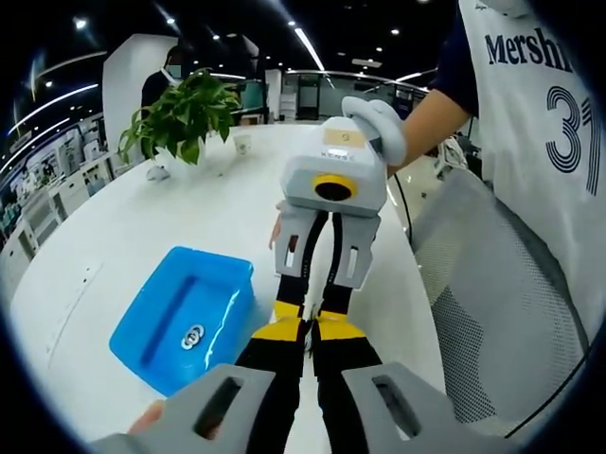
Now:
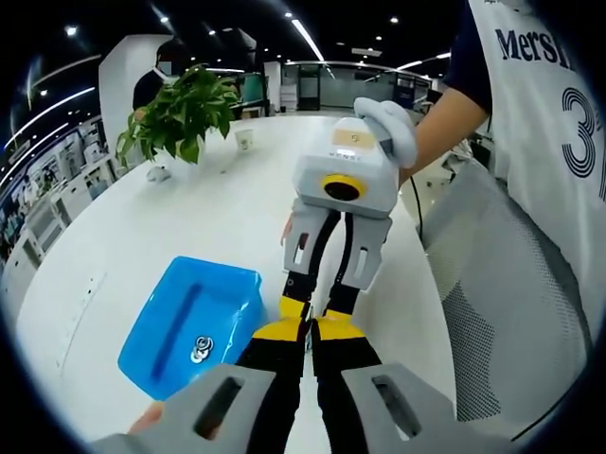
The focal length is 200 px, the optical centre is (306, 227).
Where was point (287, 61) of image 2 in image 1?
[288, 70]
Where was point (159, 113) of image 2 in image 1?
[163, 113]
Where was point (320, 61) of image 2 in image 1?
[320, 70]
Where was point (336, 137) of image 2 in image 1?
[327, 137]
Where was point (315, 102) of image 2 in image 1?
[314, 112]
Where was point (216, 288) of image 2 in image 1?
[210, 279]
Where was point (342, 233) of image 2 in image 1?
[330, 233]
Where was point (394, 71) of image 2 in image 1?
[393, 83]
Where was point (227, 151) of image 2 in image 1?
[226, 155]
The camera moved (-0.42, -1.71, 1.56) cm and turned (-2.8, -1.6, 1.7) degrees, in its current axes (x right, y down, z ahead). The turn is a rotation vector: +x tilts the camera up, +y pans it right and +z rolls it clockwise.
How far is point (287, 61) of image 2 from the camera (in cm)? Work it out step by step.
In image 1: (288, 70)
Lens distortion: too large to triangulate
Depth by eye: about 455.9 cm
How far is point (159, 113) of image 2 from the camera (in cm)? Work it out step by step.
In image 1: (163, 113)
Lens distortion: too large to triangulate
Depth by eye: about 34.8 cm
